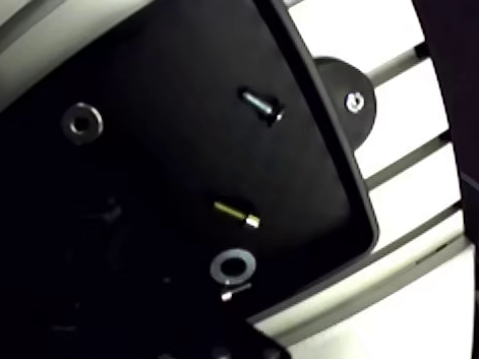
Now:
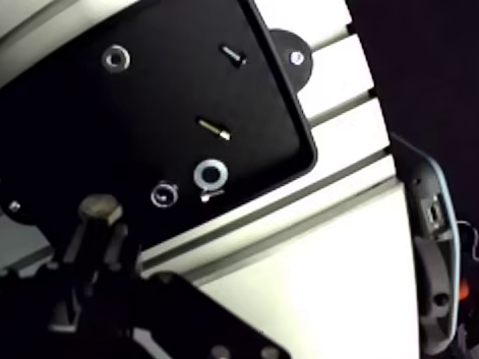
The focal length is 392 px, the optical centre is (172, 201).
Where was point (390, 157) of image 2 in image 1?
[459, 212]
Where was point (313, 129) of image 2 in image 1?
[372, 193]
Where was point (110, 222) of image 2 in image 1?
out of view
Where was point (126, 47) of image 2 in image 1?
[96, 105]
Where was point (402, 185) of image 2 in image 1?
[472, 248]
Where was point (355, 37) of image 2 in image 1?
[428, 62]
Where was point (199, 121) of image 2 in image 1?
[215, 204]
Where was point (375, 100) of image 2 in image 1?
[449, 145]
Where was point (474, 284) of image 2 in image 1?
out of view
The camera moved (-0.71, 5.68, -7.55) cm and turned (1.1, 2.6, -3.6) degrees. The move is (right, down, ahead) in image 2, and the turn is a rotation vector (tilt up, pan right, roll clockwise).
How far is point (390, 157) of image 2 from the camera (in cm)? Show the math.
In image 1: (459, 212)
Lens distortion: too large to triangulate
Depth by eye ≈ 27.1 cm
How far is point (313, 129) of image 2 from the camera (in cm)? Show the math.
In image 1: (372, 193)
Lens distortion: too large to triangulate
Depth by eye ≈ 26.1 cm
